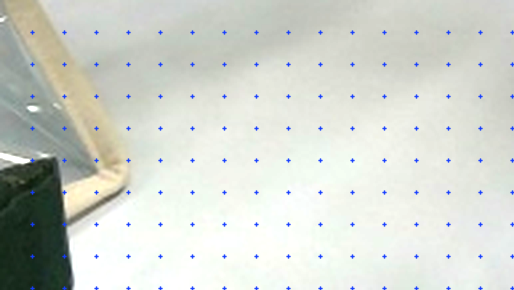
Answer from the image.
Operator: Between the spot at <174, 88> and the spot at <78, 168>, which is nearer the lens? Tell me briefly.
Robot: The spot at <78, 168> sits closer.
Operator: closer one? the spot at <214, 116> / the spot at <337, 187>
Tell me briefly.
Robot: I'd say the spot at <337, 187>.
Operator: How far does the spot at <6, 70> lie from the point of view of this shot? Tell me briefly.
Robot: About 8.5 in.
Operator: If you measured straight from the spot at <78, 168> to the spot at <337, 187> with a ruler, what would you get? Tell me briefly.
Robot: About 3.4 in apart.
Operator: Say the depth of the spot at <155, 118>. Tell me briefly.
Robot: Roughly 8.9 in.
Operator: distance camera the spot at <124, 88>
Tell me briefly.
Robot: 9.5 in or so.
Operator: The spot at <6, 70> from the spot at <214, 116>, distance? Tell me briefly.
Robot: ~3.0 in
